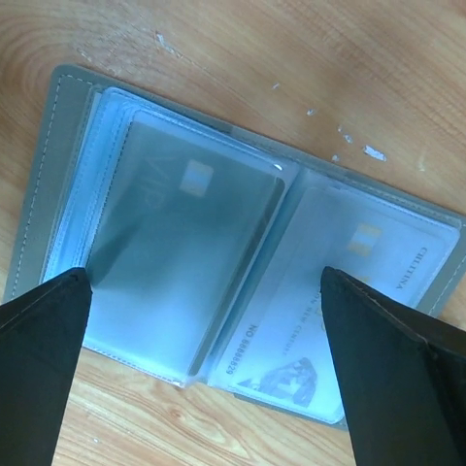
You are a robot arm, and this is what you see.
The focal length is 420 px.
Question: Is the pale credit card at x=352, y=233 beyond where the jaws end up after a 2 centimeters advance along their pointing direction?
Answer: No

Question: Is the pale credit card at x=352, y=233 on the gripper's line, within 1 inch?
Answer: No

